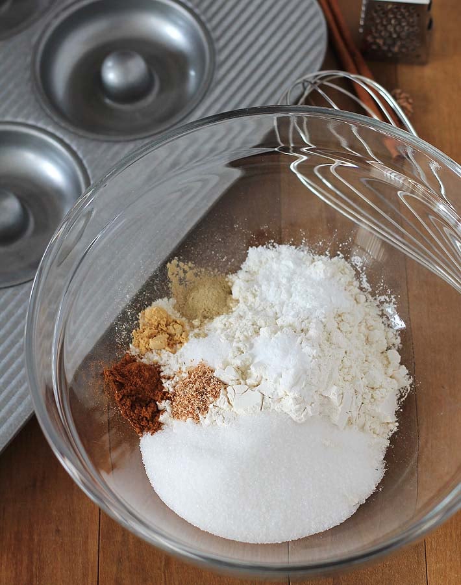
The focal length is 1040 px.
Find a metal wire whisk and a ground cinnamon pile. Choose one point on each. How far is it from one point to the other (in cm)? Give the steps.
Metal wire whisk: at (332, 83), depth ≈ 52.6 cm
Ground cinnamon pile: at (136, 392), depth ≈ 44.3 cm
Offset in the image plane ≈ 17.5 cm
Depth offset = 52.6 − 44.3 = 8.3 cm
Distance = √(offset in the image plane² + depth offset²) = √(17.5² + 8.3²) = 19.4 cm
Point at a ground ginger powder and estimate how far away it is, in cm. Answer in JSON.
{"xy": [198, 291], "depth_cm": 46.8}
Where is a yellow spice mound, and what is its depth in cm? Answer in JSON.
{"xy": [158, 331], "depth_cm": 45.6}
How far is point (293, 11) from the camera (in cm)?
52.1
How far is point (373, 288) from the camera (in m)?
0.471
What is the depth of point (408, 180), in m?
0.467
